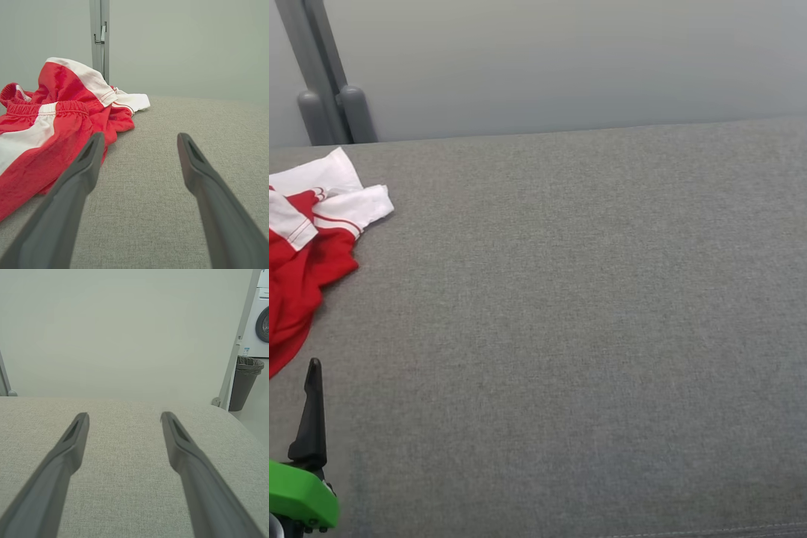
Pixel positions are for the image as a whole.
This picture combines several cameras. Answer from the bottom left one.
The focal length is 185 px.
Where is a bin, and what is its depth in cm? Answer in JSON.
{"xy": [248, 381], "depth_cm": 111.8}
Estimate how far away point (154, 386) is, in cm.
78.7
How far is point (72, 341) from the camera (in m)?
0.713
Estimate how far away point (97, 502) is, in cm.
22.2
